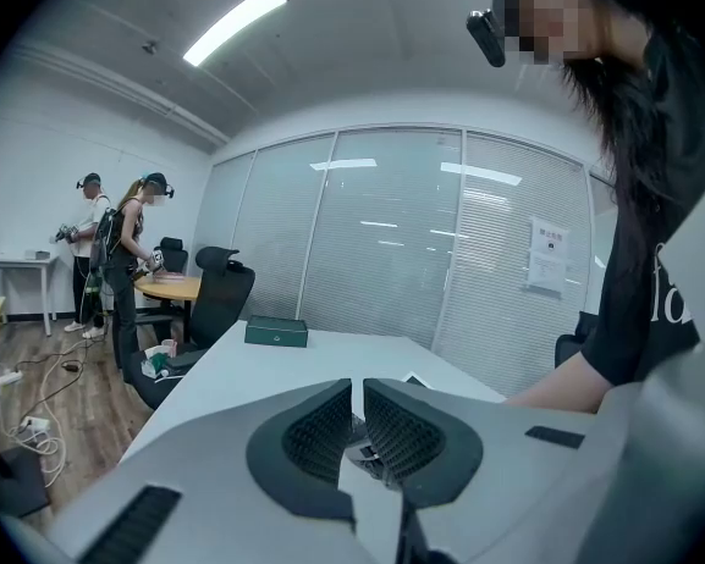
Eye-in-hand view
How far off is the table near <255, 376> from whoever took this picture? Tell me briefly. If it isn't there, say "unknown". Estimated at 0.438 meters.
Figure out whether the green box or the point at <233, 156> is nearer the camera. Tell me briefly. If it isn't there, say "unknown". The nearer one is the green box.
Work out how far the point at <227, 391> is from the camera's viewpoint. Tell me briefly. Around 0.346 meters.
